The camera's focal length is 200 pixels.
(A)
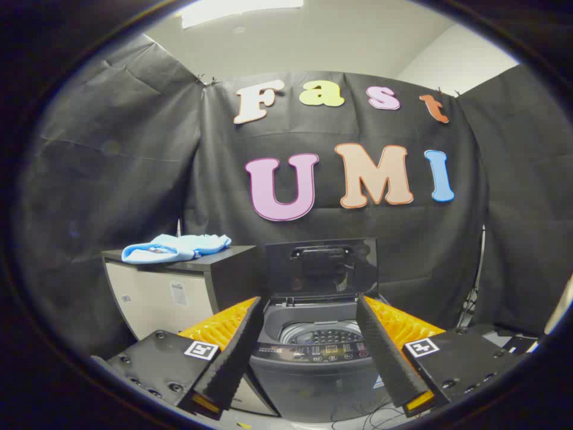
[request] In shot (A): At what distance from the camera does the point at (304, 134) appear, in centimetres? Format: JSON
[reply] {"estimate_cm": 81.4}
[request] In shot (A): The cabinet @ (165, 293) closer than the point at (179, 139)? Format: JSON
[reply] {"estimate": true}
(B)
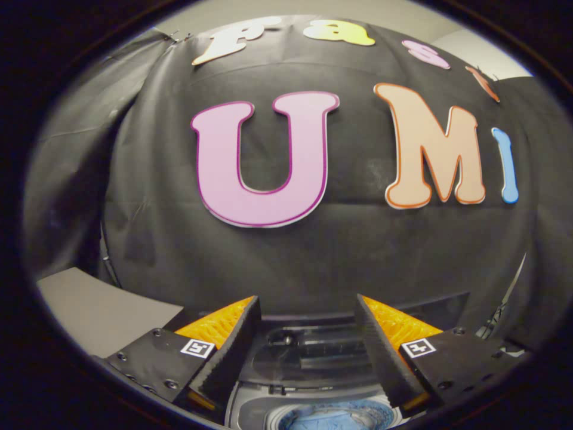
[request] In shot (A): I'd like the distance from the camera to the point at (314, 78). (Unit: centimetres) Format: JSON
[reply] {"estimate_cm": 84.1}
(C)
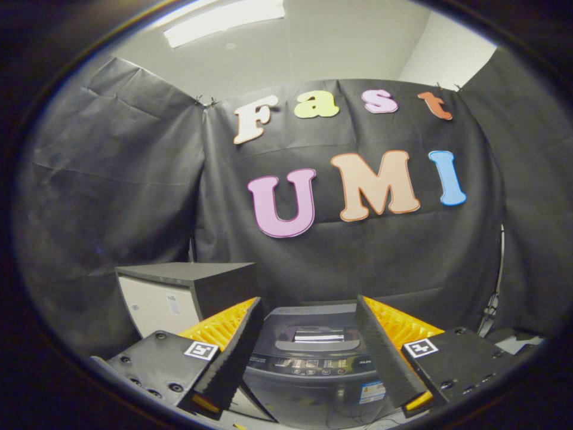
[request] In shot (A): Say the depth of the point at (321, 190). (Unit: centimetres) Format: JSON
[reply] {"estimate_cm": 78.5}
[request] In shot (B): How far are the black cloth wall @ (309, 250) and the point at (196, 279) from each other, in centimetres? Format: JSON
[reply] {"estimate_cm": 27.9}
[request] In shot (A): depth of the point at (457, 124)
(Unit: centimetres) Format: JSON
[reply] {"estimate_cm": 68.0}
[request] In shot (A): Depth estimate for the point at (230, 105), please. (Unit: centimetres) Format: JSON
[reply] {"estimate_cm": 90.2}
